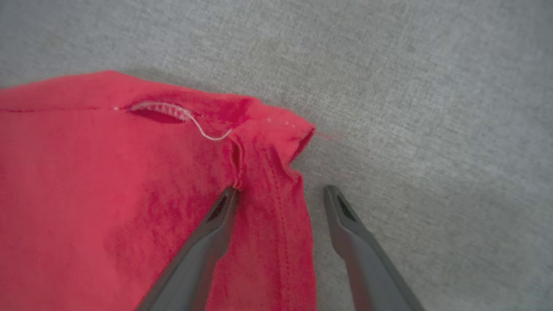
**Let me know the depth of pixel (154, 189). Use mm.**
92 mm

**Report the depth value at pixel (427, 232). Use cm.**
9.6 cm

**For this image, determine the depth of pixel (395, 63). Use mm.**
97 mm

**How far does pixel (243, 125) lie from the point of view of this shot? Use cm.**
9.0 cm

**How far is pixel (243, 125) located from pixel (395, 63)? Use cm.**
7.6 cm

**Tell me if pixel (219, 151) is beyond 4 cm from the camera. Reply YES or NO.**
YES

